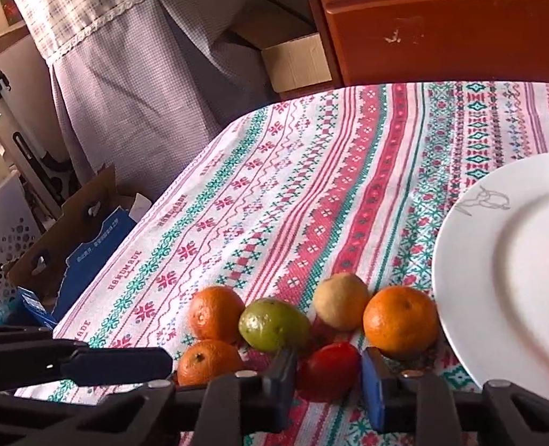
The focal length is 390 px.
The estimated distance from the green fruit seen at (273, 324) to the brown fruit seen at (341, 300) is 33 millimetres.
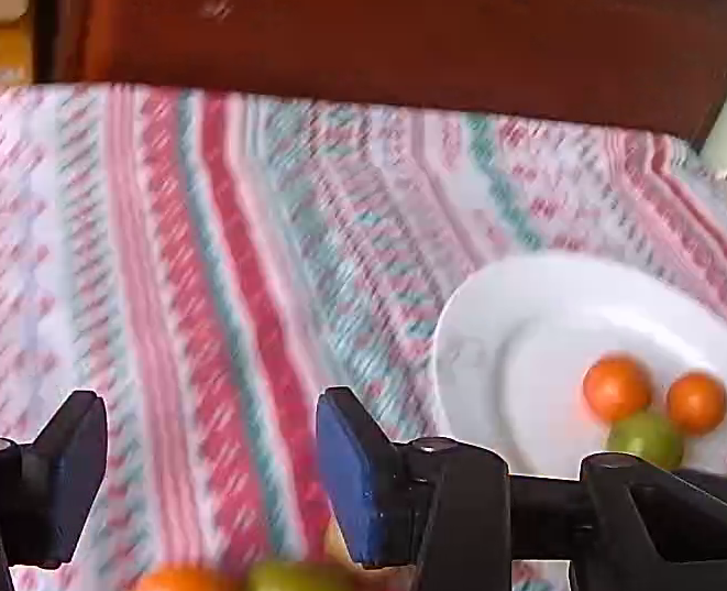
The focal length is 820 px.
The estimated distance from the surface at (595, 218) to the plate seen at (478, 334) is 162 millimetres.
